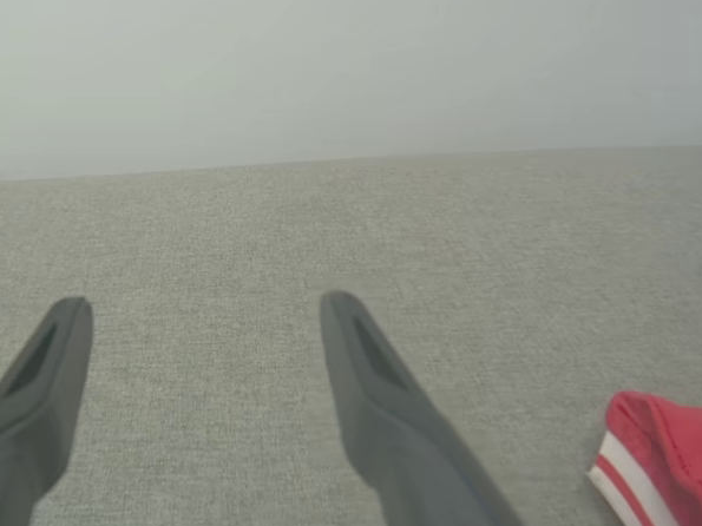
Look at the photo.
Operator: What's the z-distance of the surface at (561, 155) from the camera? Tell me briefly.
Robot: Looking through the camera, the surface at (561, 155) is about 455 mm away.
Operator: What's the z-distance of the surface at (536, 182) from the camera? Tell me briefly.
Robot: Looking through the camera, the surface at (536, 182) is about 408 mm away.
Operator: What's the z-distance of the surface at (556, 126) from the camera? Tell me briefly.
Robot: Looking through the camera, the surface at (556, 126) is about 676 mm away.
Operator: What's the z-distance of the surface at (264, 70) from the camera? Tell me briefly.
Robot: Looking through the camera, the surface at (264, 70) is about 596 mm away.
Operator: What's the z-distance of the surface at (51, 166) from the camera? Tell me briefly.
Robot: Looking through the camera, the surface at (51, 166) is about 623 mm away.
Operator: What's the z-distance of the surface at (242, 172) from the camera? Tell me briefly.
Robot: Looking through the camera, the surface at (242, 172) is about 427 mm away.
